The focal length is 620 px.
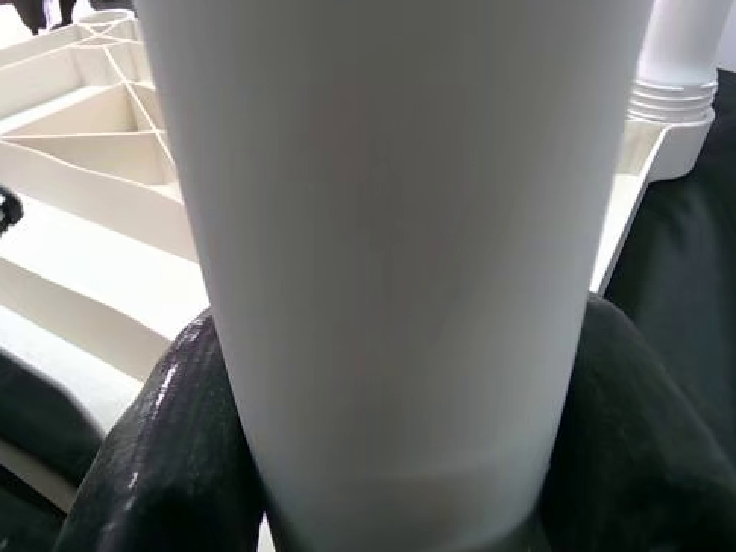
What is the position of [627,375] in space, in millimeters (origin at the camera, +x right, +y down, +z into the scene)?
(26, 10, 64)

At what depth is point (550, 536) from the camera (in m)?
0.069

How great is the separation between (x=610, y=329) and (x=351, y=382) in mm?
32

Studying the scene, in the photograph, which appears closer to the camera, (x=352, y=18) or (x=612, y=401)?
(x=352, y=18)

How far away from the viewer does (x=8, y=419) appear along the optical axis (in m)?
0.165

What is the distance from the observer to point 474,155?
4.8 cm

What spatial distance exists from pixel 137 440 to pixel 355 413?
2.2 centimetres

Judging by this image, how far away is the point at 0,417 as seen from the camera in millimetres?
165

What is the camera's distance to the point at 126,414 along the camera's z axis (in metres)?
0.063

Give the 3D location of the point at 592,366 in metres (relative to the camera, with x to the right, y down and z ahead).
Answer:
(0.023, 0.009, 0.065)

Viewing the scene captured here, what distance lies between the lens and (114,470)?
57 mm

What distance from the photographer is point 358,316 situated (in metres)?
0.051

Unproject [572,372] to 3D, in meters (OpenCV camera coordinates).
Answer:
(0.021, 0.010, 0.066)

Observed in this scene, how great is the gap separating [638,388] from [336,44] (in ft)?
0.146

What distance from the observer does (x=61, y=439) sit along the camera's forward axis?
0.171 metres

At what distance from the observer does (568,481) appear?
0.212ft

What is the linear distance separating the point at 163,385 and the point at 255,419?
13 mm
